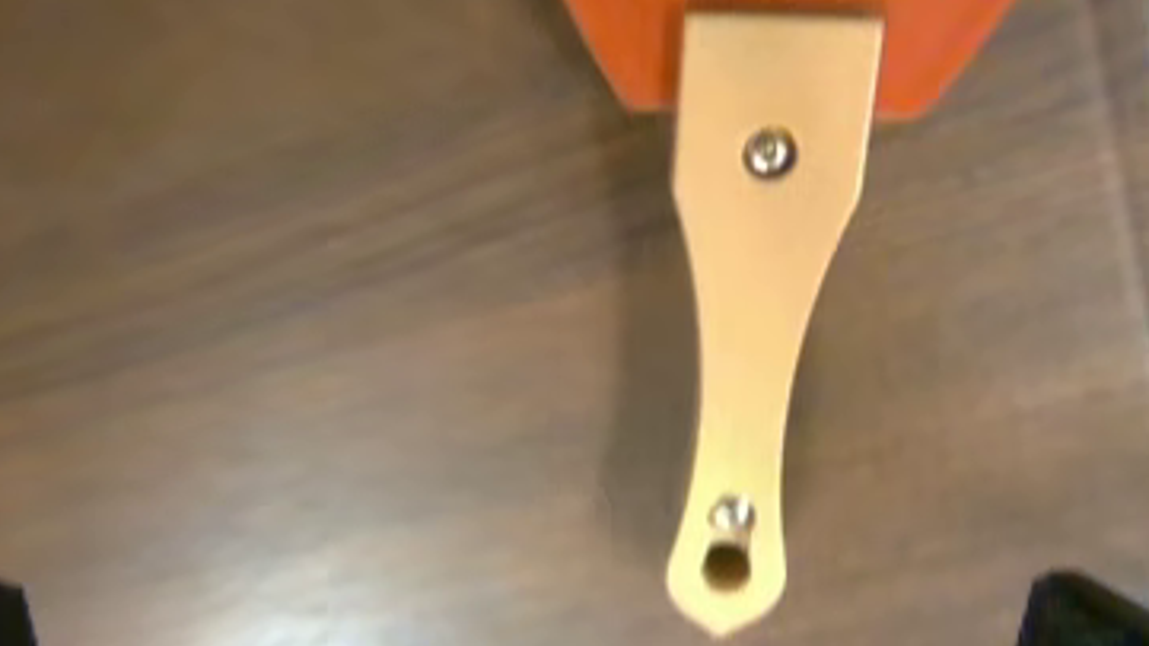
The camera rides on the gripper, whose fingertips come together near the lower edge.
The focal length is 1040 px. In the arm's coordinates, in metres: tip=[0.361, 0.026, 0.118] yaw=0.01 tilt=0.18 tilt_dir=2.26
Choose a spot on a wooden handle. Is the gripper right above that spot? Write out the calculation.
Wooden handle: at (775, 68)
Spot straight below the gripper: (600, 249)
Gap right in the image ≈ 0.030 m
Gap up in the image ≈ 0.039 m
Image right, in the arm's axes = (cos(yaw), sin(yaw)) = (cos(0.01), sin(0.01)) = (1.000, 0.010)
Image up, in the arm's axes = (-sin(yaw), cos(yaw)) = (-0.010, 1.000)
Move = gap right × image right + gap up × image up = 0.030 × (1.000, 0.010) + 0.039 × (-0.010, 1.000) = (0.030, 0.039) m
Target = tip + move = (0.361, 0.026) + (0.030, 0.039) = (0.391, 0.065) m
Length of the move = √(0.030² + 0.039²) = 0.049 m
Lined up (within 0.02 m)? 0.049 ≥ 0.02, so no
